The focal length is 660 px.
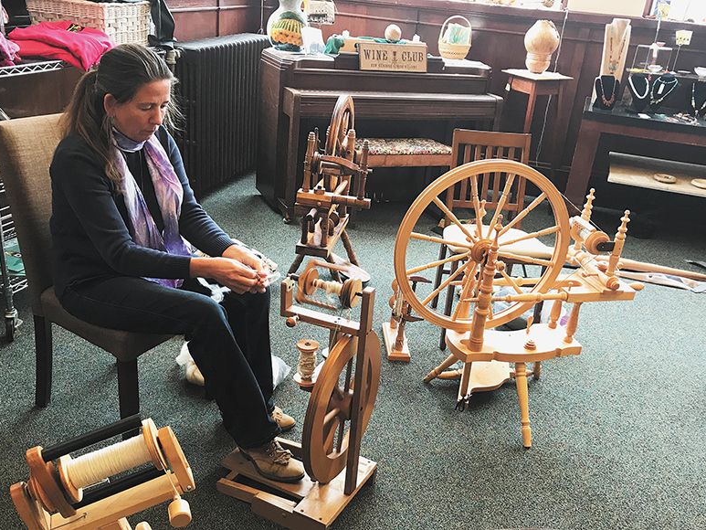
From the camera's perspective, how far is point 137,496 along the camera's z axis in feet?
3.00

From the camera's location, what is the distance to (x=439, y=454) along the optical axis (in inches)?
77.2

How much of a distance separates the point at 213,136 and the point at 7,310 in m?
1.76

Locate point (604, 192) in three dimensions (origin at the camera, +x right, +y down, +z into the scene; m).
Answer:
(1.67, -0.48, 4.41)

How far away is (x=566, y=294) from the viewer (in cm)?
197

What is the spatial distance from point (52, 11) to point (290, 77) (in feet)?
4.11

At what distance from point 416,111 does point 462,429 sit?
2.10 meters

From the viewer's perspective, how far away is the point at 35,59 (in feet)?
7.44

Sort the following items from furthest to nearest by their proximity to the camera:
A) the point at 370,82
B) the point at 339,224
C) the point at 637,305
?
the point at 370,82
the point at 637,305
the point at 339,224

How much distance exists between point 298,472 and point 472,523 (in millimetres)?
472

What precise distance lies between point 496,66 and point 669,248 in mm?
1619

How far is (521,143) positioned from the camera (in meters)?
2.66

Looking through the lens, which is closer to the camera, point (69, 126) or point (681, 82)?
point (69, 126)

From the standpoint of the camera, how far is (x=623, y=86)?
4.22m

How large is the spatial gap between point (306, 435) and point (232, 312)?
0.45 meters

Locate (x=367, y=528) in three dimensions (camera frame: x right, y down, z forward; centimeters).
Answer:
(4, 66, 167)

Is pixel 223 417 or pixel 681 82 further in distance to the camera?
pixel 681 82

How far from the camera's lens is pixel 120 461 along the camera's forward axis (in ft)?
3.04

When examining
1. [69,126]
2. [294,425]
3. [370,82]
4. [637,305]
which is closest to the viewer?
[69,126]

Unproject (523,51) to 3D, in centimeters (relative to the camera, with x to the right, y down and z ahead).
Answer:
(112, -140, 434)

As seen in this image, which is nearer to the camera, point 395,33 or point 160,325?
point 160,325

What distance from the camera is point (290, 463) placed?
67.9 inches

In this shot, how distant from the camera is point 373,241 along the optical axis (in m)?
3.49
